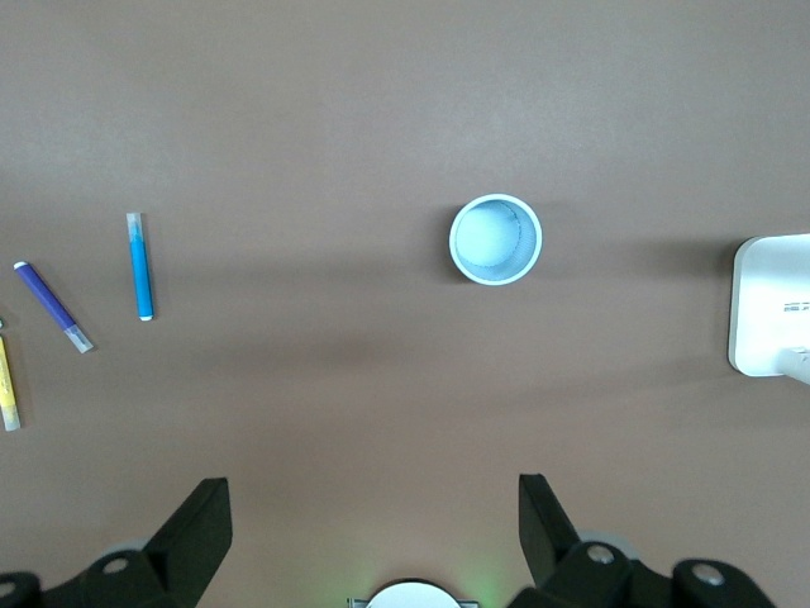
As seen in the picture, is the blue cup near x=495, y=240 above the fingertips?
Yes.
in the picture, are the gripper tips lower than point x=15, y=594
No.
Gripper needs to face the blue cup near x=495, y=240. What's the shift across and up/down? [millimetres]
117 millimetres to the right; 89 millimetres up.
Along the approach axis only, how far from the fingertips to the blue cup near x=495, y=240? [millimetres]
420 millimetres.
